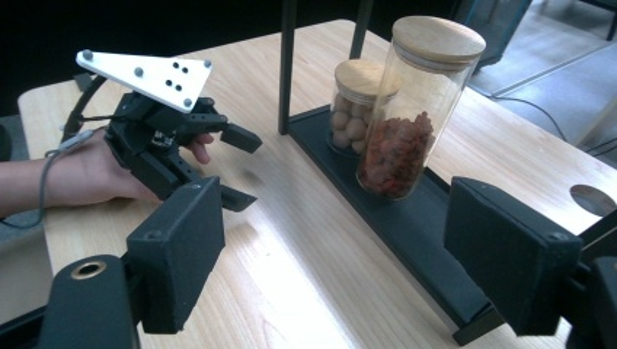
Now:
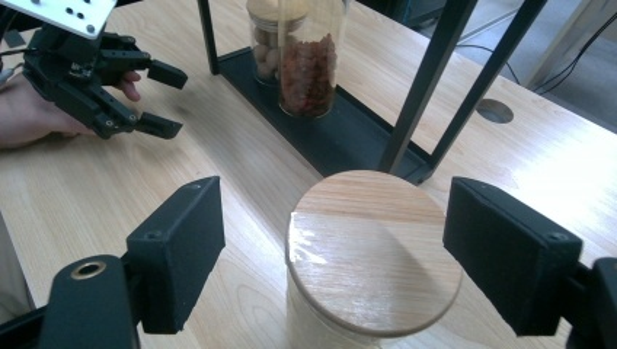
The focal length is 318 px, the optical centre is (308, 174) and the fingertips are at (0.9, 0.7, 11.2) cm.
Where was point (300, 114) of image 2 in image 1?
[382, 193]
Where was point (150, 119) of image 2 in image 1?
[225, 193]
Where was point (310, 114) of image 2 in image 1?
[394, 195]
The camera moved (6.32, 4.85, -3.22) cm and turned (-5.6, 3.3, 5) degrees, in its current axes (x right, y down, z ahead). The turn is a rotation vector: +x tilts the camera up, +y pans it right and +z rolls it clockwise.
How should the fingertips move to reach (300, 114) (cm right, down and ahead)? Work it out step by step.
Same point in image 1: (382, 193)
Lens distortion: small
Corrected for the turn = (382, 193) rotated by (5.6, -3.3, -5) degrees = (363, 156)
Shift in x = 363 - 300 = 63 px
Pixels from centre = 363 - 308 = 55 px
Depth = (focal length × move right - pixels from centre × move ahead) / shift = (318 × 6.32 - 55 × (-3.22)) / 63 = (2009.76 - (-177.1)) / 63 = 2186.86 / 63 = 34.7 cm
Right of the camera = (x - centre x) × depth / focal length = (300 - 308) × 34.7 / 318 = -0.9 cm
Down from the camera = (y - centre y) × depth / focal length = (114 - 174) × 34.7 / 318 = -6.5 cm
From the fingertips = (right, down, depth) - fingertips = (-0.9, -6.5, 34.7) - (0.9, 0.7, 11.2) = (-1.8, -7.2, 23.5) cm
If I closed now, would that point be between the fingertips? no
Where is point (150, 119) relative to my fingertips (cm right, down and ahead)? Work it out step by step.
Same point in image 1: (225, 193)
Lens distortion: small
Corrected for the turn = (225, 193) rotated by (5.6, -3.3, -5) degrees = (206, 170)
Shift in x = 206 - 150 = 56 px
Pixels from centre = 206 - 308 = -102 px
Depth = (focal length × move right - pixels from centre × move ahead) / shift = (318 × 6.32 - (-102) × (-3.22)) / 56 = (2009.76 - 328.44) / 56 = 1681.32 / 56 = 30.0 cm
Right of the camera = (x - centre x) × depth / focal length = (150 - 308) × 30.0 / 318 = -14.9 cm
Down from the camera = (y - centre y) × depth / focal length = (119 - 174) × 30.0 / 318 = -5.2 cm
From the fingertips = (right, down, depth) - fingertips = (-14.9, -5.2, 30.0) - (0.9, 0.7, 11.2) = (-15.8, -5.9, 18.8) cm
If I closed now, would that point be between the fingertips? no
